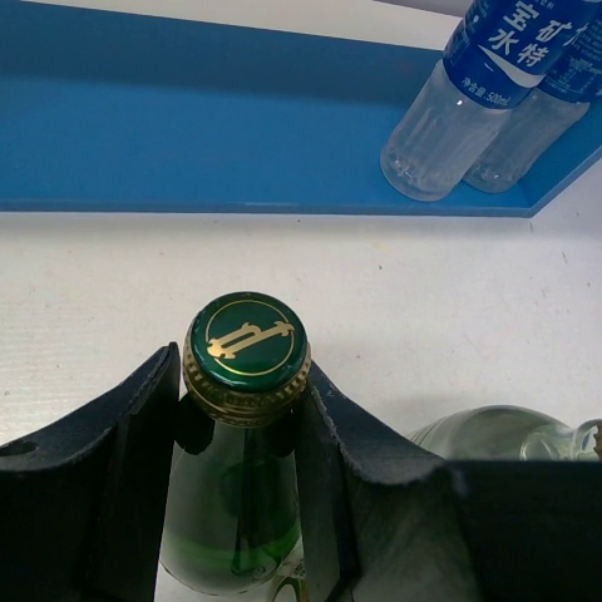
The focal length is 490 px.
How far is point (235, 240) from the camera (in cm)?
34.0
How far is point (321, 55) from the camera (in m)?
0.44
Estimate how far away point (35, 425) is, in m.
0.26
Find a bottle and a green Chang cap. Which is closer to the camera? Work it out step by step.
Bottle: pixel (506, 43), depth ≈ 27.0 cm
Green Chang cap: pixel (247, 350), depth ≈ 11.9 cm
Comparison: 11.9 < 27.0
Answer: green Chang cap
